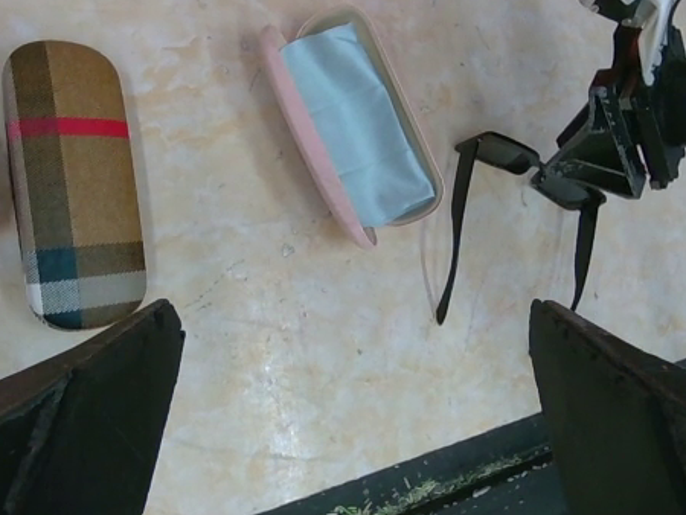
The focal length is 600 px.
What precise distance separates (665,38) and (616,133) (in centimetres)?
6.3

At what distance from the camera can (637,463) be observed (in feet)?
0.30

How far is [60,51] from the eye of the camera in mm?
320

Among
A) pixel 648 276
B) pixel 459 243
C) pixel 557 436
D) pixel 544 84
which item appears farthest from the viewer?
pixel 648 276

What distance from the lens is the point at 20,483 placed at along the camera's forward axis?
0.08m

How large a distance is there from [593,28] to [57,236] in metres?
0.55

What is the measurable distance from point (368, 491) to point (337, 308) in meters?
0.14

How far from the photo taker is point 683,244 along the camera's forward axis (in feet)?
2.09

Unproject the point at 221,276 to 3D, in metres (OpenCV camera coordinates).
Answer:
(-0.078, 0.012, 0.386)

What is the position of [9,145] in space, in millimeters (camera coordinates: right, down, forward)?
(-174, -58, 309)

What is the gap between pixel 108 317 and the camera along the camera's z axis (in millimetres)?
324

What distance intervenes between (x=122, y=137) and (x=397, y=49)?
24.0cm

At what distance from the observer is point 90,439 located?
0.331ft

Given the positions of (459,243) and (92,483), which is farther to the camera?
(459,243)

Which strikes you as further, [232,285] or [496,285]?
[496,285]

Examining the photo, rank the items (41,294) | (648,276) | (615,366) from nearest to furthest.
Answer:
(615,366)
(41,294)
(648,276)

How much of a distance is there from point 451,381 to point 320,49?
268 mm

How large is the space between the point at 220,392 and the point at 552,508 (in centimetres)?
30.7

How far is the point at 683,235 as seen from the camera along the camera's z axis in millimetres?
638

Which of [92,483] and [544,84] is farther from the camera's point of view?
[544,84]

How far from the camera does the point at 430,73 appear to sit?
19.19 inches

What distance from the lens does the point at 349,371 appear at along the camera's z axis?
424mm

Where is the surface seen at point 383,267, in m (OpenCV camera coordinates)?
(0.030, 0.007, 0.447)
